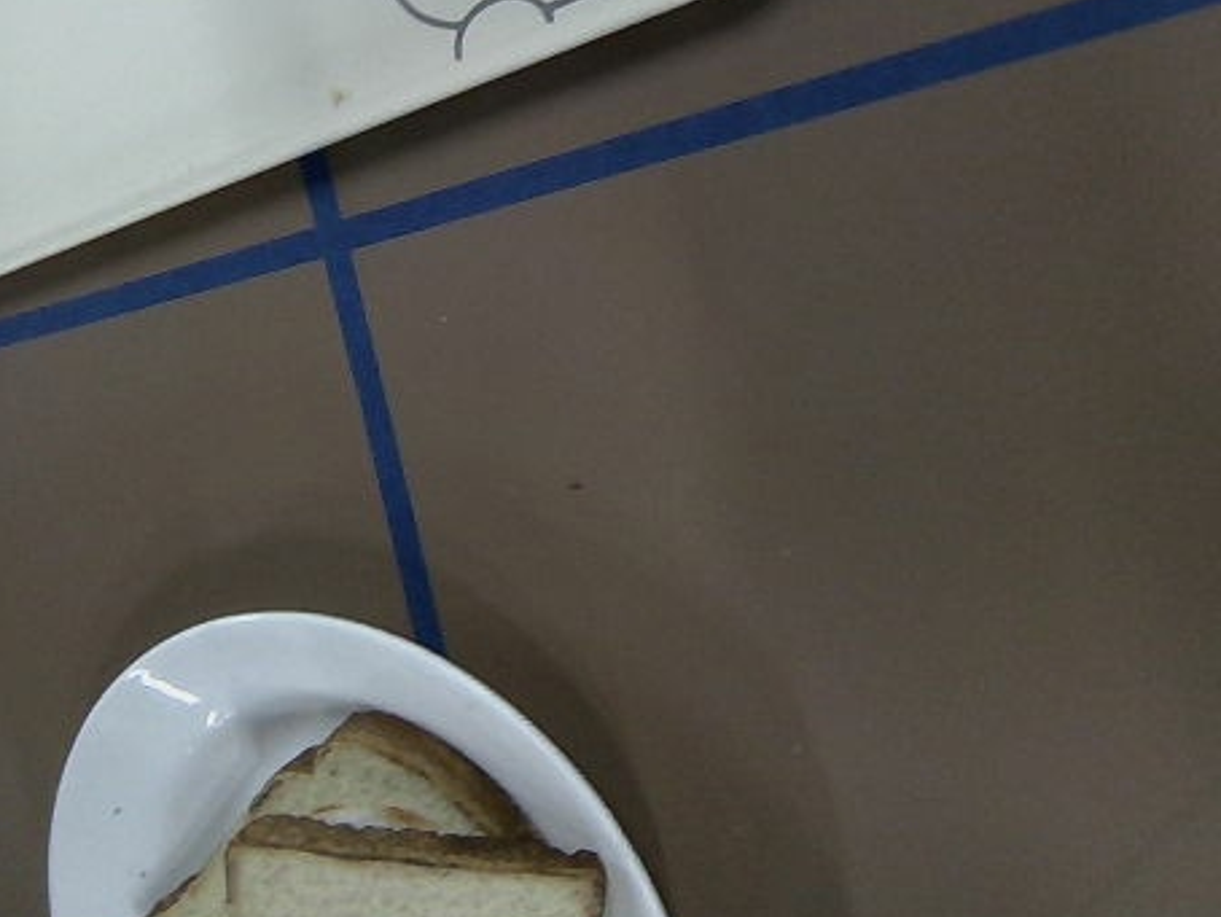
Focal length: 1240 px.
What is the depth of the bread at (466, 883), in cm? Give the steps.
Physical size ≈ 10.9 cm
Edges: (227, 883), (603, 883)
Size in pixels = 603 - 227 = 376 px
Depth = focal length · physical size / size in pixels = 1240 · 10.9 / 376 = 35.9 cm
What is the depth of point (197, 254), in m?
0.405
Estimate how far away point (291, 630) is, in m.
0.368
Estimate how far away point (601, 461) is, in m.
0.356
